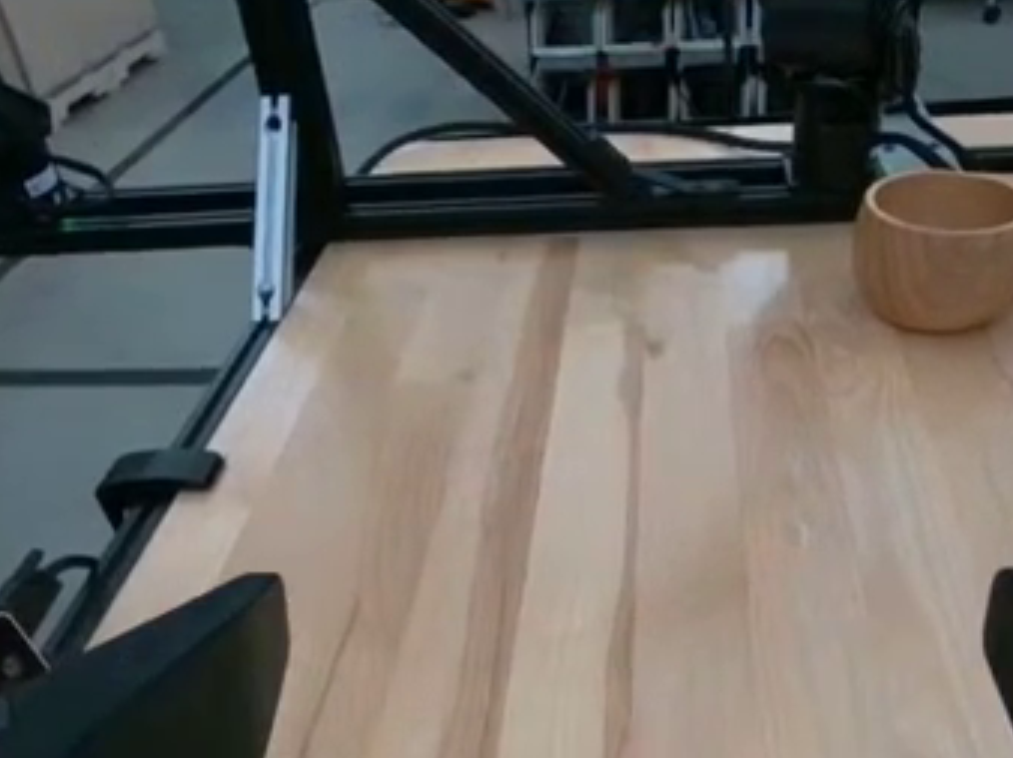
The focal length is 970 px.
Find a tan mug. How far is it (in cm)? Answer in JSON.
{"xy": [966, 235], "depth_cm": 49.5}
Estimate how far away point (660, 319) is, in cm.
57.6
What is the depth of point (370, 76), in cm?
355.9
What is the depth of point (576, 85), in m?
2.29
